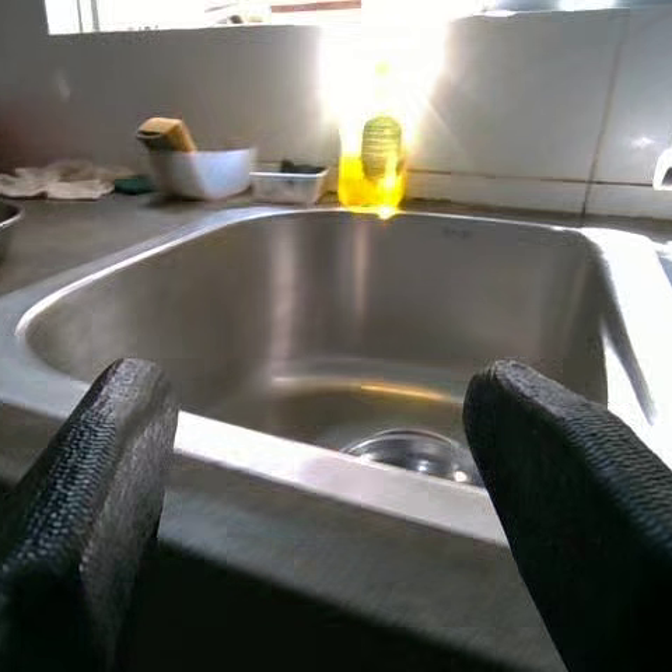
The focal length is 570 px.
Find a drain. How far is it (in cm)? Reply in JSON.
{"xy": [422, 451], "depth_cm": 47.8}
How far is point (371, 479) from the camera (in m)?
0.175
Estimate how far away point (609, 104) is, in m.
0.533
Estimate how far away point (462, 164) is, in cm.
60.7
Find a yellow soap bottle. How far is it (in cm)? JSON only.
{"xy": [373, 139], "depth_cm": 56.7}
